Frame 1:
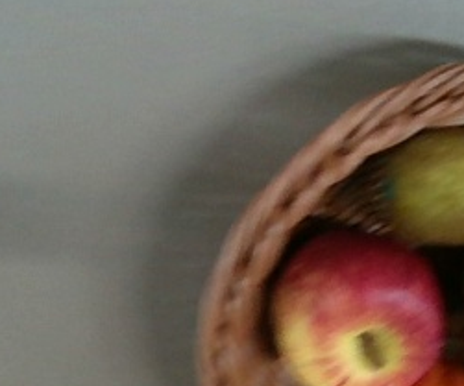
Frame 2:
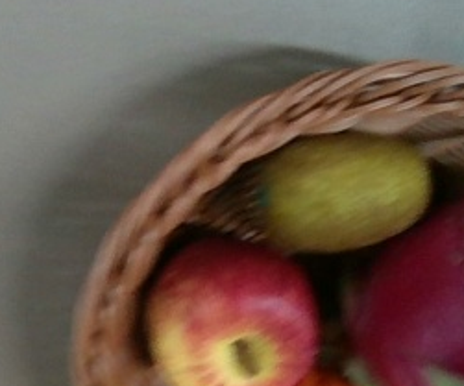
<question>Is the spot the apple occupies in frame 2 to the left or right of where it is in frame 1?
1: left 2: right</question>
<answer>1</answer>
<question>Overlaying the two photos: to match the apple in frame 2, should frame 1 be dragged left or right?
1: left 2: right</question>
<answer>1</answer>
